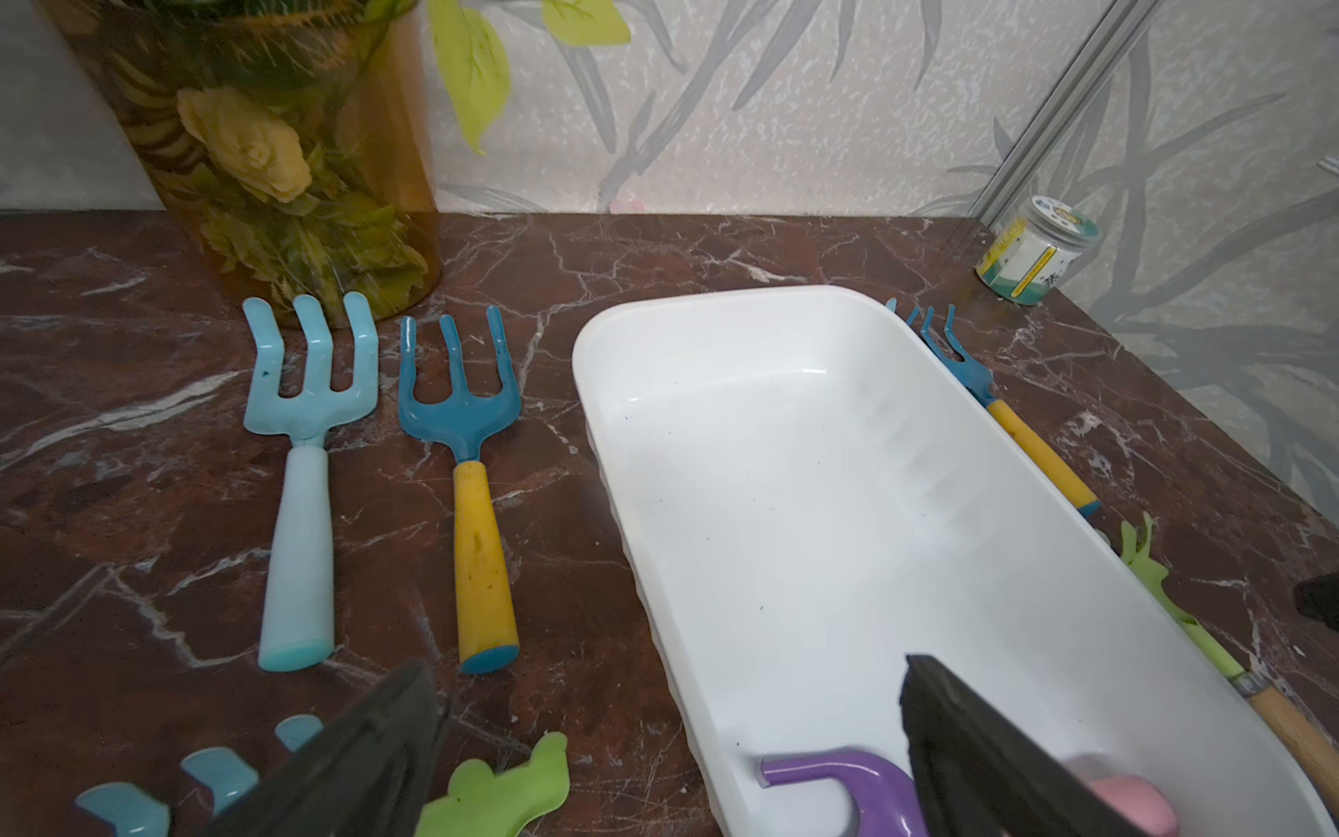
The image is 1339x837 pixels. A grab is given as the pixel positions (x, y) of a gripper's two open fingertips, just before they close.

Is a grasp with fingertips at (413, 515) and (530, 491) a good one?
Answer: Yes

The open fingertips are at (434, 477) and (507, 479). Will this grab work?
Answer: Yes

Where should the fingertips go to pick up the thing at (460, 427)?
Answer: [[430, 474], [504, 461]]

